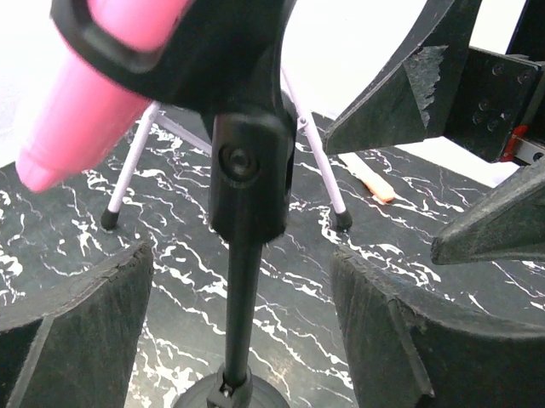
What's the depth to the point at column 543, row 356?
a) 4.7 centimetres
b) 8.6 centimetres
a
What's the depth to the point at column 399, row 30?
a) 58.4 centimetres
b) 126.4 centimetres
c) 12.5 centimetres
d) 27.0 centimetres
a
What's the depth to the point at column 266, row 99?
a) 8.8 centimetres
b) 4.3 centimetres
a
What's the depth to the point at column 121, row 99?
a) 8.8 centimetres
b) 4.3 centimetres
a
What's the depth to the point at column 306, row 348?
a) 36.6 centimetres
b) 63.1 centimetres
a
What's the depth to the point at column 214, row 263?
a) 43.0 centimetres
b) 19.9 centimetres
a
